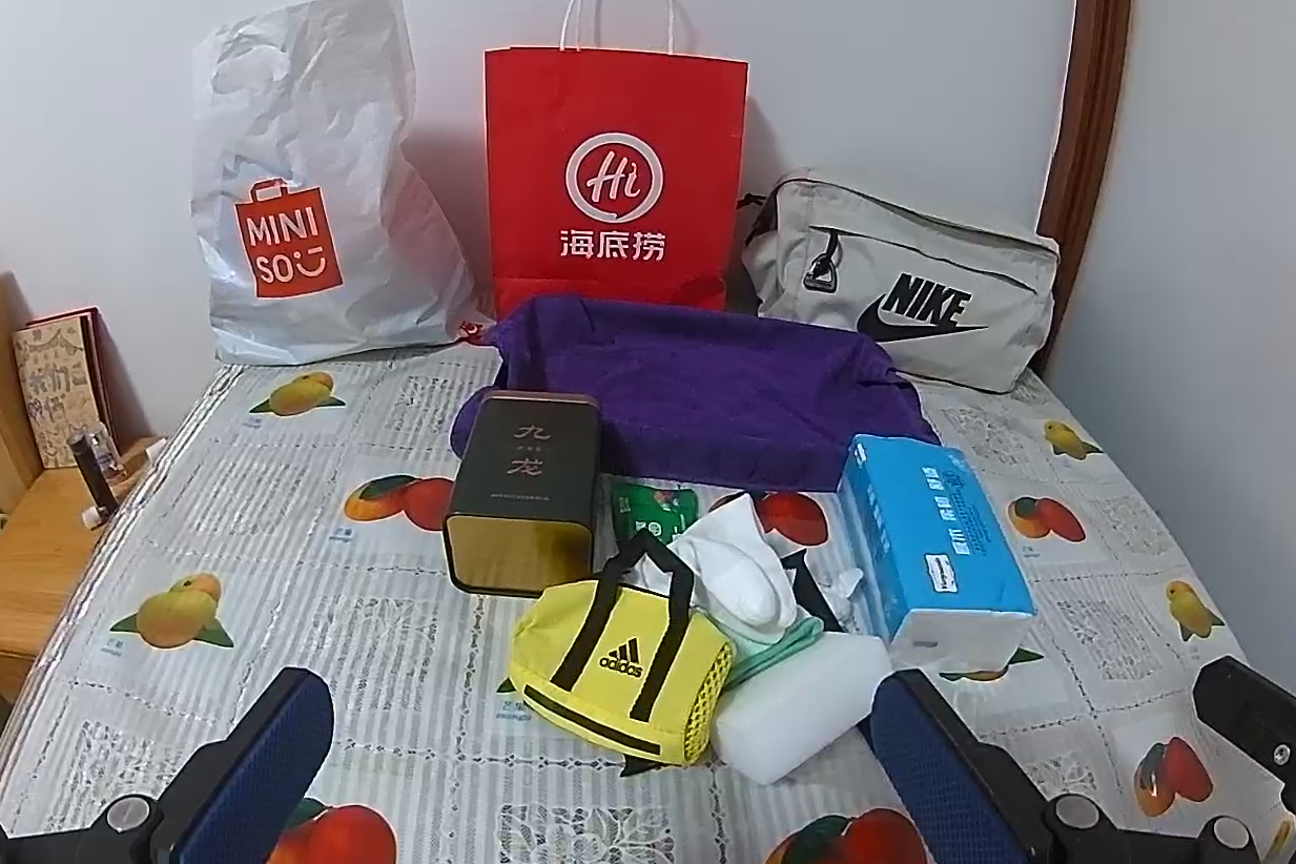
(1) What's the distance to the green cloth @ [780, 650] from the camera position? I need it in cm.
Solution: about 29.8 centimeters
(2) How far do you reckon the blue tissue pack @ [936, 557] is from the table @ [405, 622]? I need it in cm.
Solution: about 30.0 centimeters
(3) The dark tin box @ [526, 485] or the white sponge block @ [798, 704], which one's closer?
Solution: the white sponge block
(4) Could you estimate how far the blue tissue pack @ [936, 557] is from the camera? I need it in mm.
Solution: about 324 millimeters
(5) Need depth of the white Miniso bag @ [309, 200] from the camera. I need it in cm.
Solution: about 43.1 centimeters
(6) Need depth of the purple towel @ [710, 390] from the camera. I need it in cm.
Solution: about 54.3 centimeters
